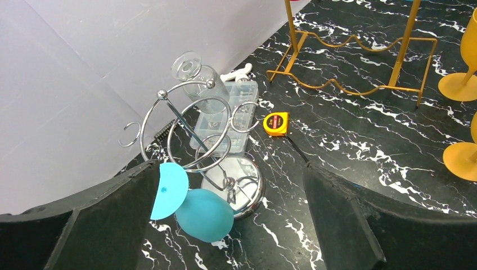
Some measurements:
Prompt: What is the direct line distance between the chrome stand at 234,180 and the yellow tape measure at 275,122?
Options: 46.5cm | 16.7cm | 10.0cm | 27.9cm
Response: 16.7cm

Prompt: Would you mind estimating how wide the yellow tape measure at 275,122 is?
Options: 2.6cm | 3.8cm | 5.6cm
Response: 5.6cm

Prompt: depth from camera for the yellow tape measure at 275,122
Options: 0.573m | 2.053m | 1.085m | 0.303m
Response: 0.573m

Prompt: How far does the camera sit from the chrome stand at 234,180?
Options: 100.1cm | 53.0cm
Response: 53.0cm

